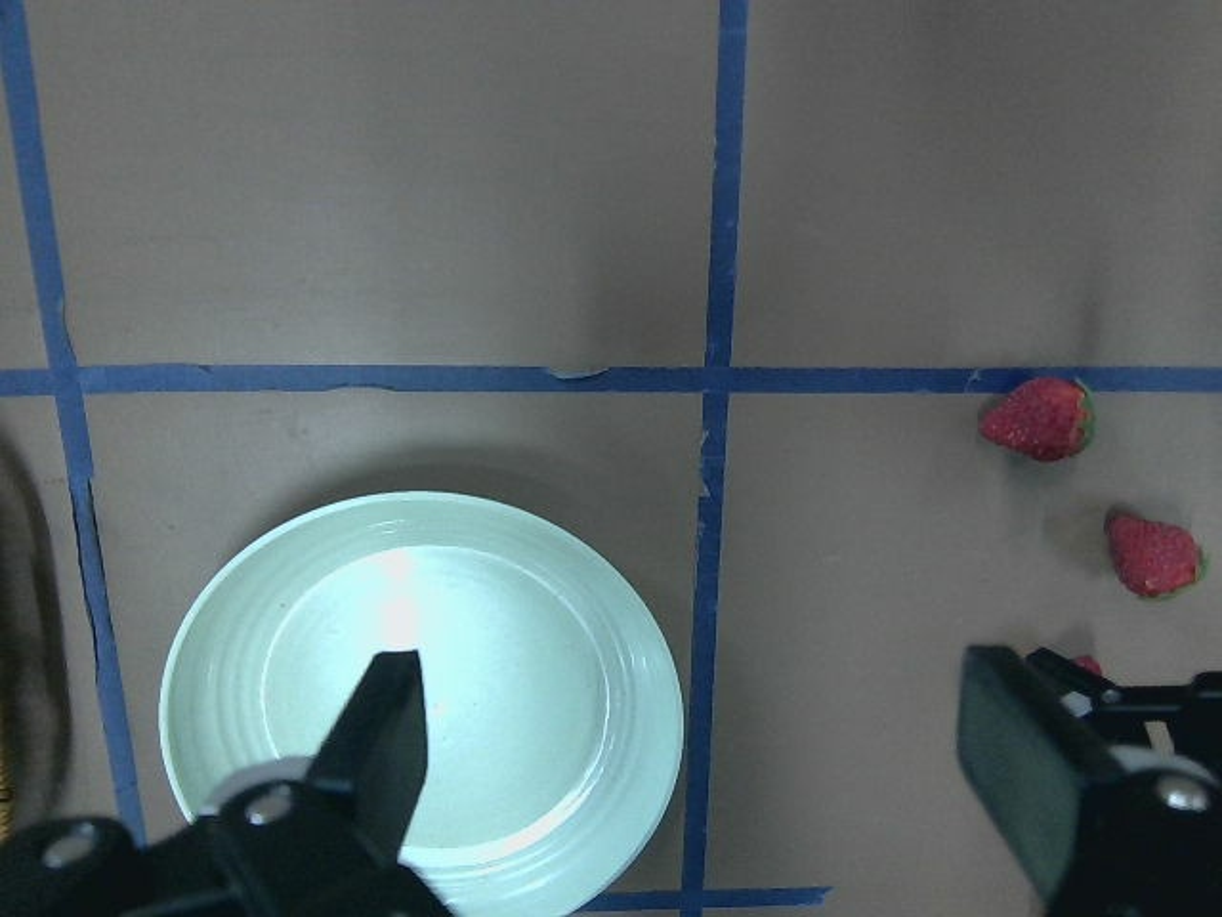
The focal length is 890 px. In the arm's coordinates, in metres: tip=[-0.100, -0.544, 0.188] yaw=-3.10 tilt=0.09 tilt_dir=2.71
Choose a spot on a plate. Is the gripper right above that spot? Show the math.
Plate: at (554, 705)
Where the gripper would land: (629, 438)
Offset right in the picture ≈ -0.032 m
Offset up in the picture ≈ -0.109 m
Picture right, in the arm's axes = (cos(yaw), sin(yaw)) = (cos(-3.10), sin(-3.10)) = (-0.999, -0.042)
Picture up, in the arm's axes = (-sin(yaw), cos(yaw)) = (0.042, -0.999)
Move = offset right × picture right + offset up × picture up = -0.032 × (-0.999, -0.042) + (-0.109) × (0.042, -0.999) = (0.027, 0.110) m
Goal = tip + move = (-0.100, -0.544) + (0.027, 0.110) = (-0.073, -0.434) m
Length of the move = √(0.027² + 0.110²) = 0.113 m
Lined up (within 0.02 m)? 0.113 ≥ 0.02, so no
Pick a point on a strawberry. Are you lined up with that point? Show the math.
Strawberry: at (1041, 421)
Where the gripper would land: (629, 438)
Offset right in the picture ≈ 0.149 m
Offset up in the picture ≈ 0.008 m
Picture right, in the arm's axes = (cos(yaw), sin(yaw)) = (cos(-3.10), sin(-3.10)) = (-0.999, -0.042)
Picture up, in the arm's axes = (-sin(yaw), cos(yaw)) = (0.042, -0.999)
Move = offset right × picture right + offset up × picture up = 0.149 × (-0.999, -0.042) + 0.008 × (0.042, -0.999) = (-0.149, -0.014) m
Goal = tip + move = (-0.100, -0.544) + (-0.149, -0.014) = (-0.249, -0.558) m
Length of the move = √((-0.149)² + (-0.014)²) = 0.150 m
Lined up (within 0.02 m)? 0.150 ≥ 0.02, so no
